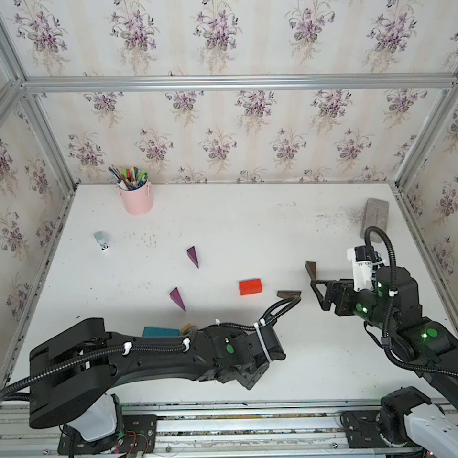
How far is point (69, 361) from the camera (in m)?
0.404
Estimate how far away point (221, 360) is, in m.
0.556
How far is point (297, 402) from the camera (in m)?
0.798
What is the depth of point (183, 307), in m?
0.917
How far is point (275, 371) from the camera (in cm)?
83.6
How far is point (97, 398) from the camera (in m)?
0.435
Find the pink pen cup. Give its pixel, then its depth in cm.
(136, 201), 108.2 cm
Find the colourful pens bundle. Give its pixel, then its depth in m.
(132, 178), 1.082 m
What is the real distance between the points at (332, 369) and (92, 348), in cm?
59.6
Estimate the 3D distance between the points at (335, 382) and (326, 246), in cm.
41.5
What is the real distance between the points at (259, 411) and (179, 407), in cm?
18.2
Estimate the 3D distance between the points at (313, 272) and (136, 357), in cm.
62.1
